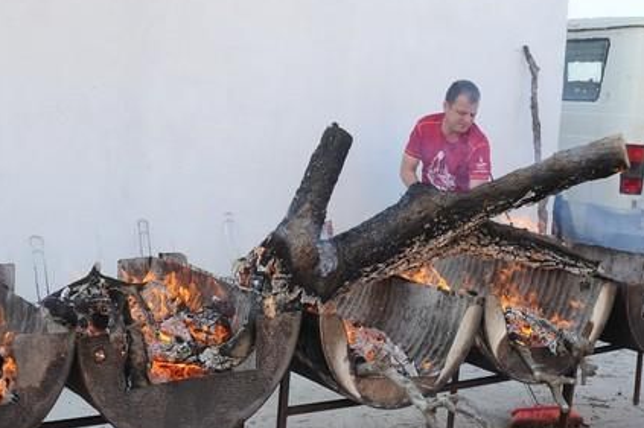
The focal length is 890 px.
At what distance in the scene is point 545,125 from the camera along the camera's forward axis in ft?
20.1

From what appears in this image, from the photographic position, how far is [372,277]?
293 cm

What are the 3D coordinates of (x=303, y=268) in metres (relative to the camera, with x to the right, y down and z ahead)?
(-0.06, 0.17, 2.74)

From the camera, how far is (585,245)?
4330mm

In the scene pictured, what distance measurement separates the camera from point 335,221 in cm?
532

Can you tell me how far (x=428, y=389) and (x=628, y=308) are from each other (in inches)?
38.3

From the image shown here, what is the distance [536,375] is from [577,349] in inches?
10.0

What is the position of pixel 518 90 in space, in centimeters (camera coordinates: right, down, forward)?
(127, -79, 596)

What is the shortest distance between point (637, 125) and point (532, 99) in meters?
1.26

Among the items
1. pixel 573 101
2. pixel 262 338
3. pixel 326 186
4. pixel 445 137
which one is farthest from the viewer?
pixel 573 101

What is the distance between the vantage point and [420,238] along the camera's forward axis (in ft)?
9.52

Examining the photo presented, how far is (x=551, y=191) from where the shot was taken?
3.06 m

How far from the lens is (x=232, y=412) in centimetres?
242

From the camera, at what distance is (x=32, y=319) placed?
8.29 feet

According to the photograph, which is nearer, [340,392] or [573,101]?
[340,392]

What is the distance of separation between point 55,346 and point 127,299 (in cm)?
44

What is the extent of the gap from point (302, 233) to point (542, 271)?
1.35 metres

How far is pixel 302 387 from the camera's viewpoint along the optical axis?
15.7 ft

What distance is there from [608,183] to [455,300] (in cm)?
440

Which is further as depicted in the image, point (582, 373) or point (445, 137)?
point (445, 137)

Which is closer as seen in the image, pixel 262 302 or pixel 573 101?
pixel 262 302

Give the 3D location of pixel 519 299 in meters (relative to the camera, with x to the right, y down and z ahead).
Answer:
(0.83, 0.36, 3.79)

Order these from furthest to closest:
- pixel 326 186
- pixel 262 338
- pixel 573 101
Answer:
pixel 573 101
pixel 326 186
pixel 262 338
